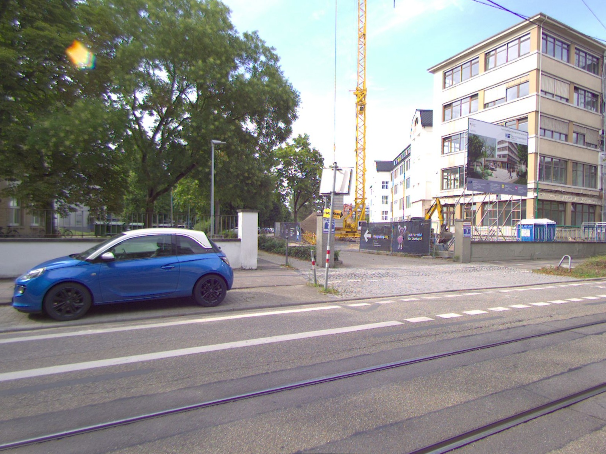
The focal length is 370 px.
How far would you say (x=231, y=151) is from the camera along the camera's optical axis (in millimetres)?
19507

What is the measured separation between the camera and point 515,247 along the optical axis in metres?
19.1

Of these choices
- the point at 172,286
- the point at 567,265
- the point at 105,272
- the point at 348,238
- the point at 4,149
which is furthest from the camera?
the point at 348,238

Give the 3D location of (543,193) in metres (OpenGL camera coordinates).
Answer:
(23.46, 3.19, -34.99)

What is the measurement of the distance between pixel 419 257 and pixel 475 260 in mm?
2552

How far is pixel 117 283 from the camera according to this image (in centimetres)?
669

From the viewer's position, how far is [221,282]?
757cm

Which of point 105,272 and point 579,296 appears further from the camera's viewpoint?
point 579,296

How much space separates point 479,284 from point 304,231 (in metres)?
33.5

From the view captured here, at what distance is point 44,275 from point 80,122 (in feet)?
36.5

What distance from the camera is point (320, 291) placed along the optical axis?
8.86 meters

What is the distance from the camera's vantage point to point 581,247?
22.0m

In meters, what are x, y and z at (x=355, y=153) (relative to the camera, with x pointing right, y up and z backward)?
(5.99, 8.07, -42.12)

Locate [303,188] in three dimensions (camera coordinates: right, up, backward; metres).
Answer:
(0.15, 4.02, -41.09)

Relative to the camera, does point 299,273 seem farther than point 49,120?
No

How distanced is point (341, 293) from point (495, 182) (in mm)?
14314

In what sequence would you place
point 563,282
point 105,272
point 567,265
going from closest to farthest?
point 105,272 < point 563,282 < point 567,265

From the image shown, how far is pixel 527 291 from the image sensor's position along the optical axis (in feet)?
30.0

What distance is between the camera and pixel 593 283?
35.2ft

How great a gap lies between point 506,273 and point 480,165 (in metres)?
7.28

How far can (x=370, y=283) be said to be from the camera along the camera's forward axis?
34.0ft

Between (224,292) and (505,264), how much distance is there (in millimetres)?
12996

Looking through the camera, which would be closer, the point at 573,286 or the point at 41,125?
the point at 573,286
